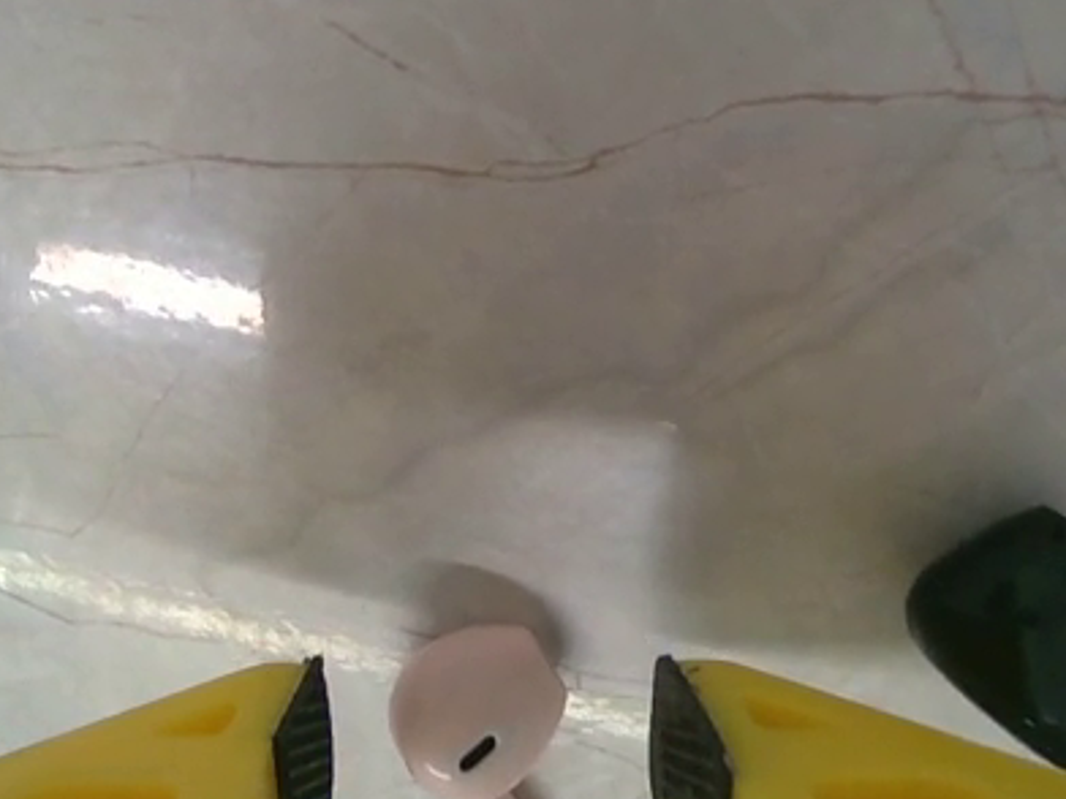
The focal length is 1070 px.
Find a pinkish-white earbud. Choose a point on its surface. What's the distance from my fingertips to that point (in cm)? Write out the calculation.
Where the fingertips would meet: pixel (488, 719), depth ≈ 9.3 cm
Pinkish-white earbud: pixel (474, 707), depth ≈ 9.8 cm
Forward = object depth - fingertip depth = 9.8 - 9.3 = 0.5 cm
Right of the fingertips ≈ -0.1 cm
Down from the fingertips ≈ 0.1 cm
Straight-line distance = √(forward² + right² + down²) = √(0.5² + (-0.1)² + 0.1²) = 0.5 cm
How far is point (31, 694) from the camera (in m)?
0.118
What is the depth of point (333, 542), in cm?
10.1
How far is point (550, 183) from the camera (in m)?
0.082
